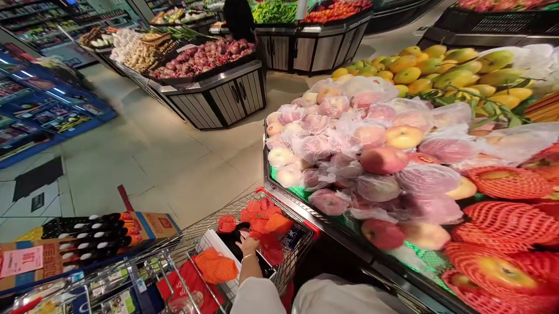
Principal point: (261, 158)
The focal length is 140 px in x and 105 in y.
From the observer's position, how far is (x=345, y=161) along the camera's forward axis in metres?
0.351

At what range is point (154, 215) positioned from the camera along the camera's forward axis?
1.193m

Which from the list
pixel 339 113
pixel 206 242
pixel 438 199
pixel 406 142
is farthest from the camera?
pixel 206 242

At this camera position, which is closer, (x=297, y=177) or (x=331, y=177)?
(x=331, y=177)

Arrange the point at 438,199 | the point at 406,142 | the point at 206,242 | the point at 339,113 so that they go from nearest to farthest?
1. the point at 438,199
2. the point at 406,142
3. the point at 339,113
4. the point at 206,242

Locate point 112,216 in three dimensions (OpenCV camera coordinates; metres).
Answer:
(-1.035, 0.535, 0.957)

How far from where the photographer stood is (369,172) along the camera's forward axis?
0.334 m

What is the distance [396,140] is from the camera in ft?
1.114

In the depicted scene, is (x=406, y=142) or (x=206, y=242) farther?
(x=206, y=242)

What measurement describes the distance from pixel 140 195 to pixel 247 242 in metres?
1.754

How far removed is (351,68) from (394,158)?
0.861m

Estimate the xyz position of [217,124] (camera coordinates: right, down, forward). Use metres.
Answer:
(-0.606, -0.627, 1.899)

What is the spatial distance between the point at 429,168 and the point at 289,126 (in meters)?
0.346

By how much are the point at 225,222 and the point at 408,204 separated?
67.7 cm

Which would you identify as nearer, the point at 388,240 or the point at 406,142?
the point at 388,240

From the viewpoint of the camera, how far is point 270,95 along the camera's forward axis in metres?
2.230

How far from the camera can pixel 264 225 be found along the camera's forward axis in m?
0.755

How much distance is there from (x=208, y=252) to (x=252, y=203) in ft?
1.091

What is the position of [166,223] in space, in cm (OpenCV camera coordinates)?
(-85.7, 76.7, 124.0)

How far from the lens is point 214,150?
187.4 cm

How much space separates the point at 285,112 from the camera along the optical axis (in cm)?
48.4

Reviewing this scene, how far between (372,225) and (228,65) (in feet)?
6.172

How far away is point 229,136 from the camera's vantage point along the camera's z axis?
193.6 cm
